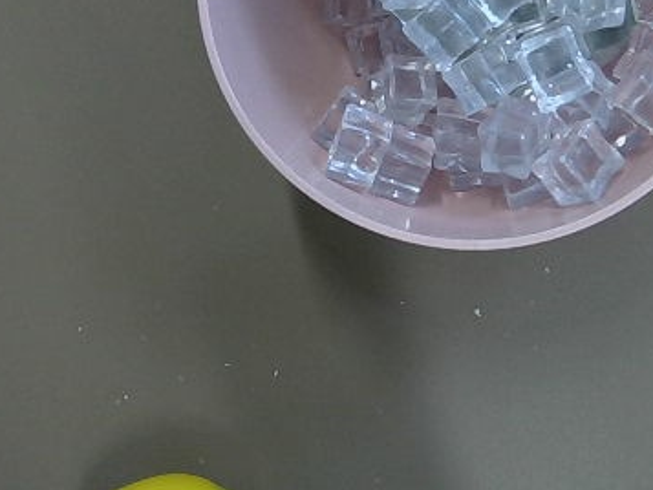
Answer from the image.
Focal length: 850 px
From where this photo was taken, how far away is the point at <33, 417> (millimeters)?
roughly 432 mm

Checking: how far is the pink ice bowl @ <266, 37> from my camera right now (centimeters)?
roughly 34.4 cm

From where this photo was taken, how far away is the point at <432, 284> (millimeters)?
roughly 393 mm

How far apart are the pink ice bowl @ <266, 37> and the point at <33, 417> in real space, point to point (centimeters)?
roughly 22.0 cm

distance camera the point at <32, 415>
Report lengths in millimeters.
roughly 432 mm

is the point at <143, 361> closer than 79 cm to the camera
yep

